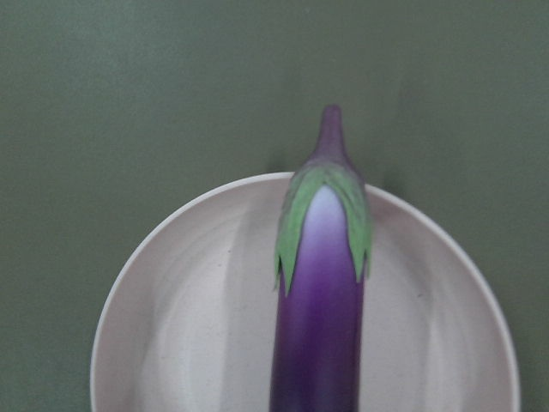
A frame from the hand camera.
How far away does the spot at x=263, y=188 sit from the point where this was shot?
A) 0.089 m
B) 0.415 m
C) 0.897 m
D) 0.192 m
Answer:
D
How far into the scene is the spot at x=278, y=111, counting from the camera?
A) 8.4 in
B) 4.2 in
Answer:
A
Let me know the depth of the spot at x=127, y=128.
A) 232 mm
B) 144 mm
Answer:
A
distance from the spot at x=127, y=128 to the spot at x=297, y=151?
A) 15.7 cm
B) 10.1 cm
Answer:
B
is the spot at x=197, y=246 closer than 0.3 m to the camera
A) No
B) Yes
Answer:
B
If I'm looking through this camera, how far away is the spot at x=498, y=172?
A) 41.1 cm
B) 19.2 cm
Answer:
B
